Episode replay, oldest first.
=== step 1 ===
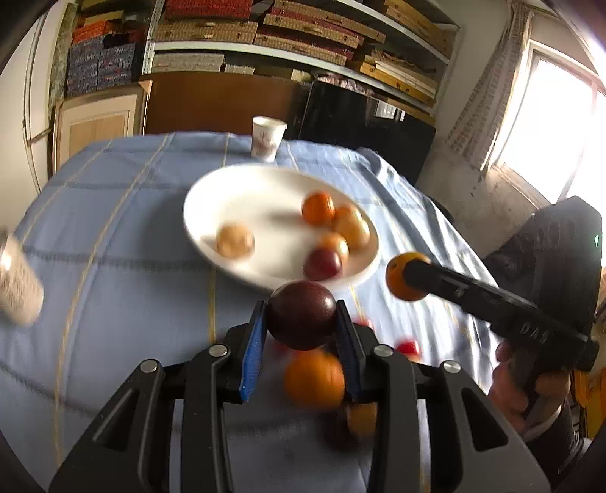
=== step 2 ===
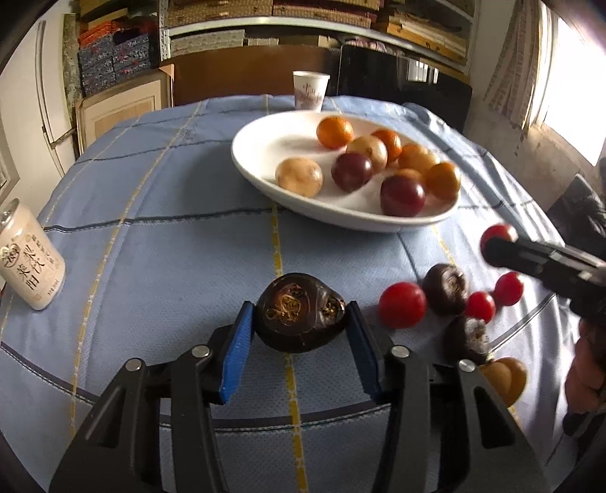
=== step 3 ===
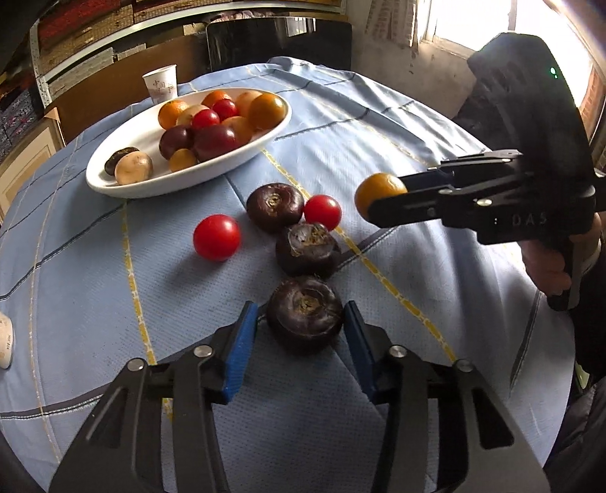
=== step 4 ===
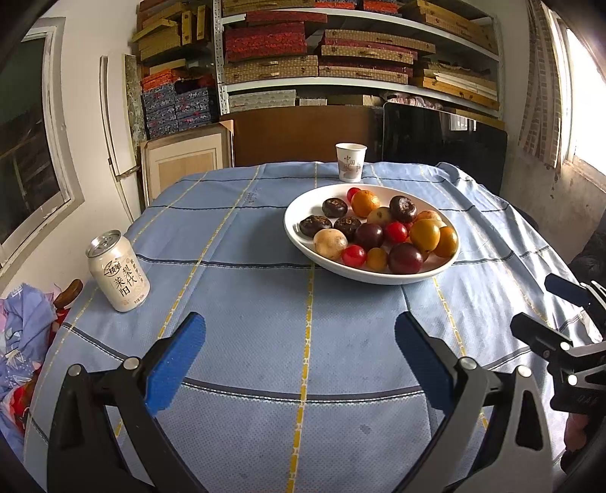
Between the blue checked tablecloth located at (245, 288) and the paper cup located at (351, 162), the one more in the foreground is the blue checked tablecloth.
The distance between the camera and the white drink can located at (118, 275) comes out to 20.6 cm.
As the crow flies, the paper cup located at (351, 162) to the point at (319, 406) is 48.0 cm.
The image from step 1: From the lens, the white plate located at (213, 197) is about 30.0 cm away.
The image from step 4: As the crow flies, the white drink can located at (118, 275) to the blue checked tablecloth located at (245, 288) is 15.7 cm.
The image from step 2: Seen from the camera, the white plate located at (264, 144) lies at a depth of 26.2 cm.
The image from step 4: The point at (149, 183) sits 126.1 cm from the camera.
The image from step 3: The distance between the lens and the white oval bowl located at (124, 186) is 14.3 cm.
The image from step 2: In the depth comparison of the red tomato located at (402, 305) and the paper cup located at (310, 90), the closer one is the red tomato.
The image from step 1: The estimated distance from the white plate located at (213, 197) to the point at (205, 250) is 12.4 cm.
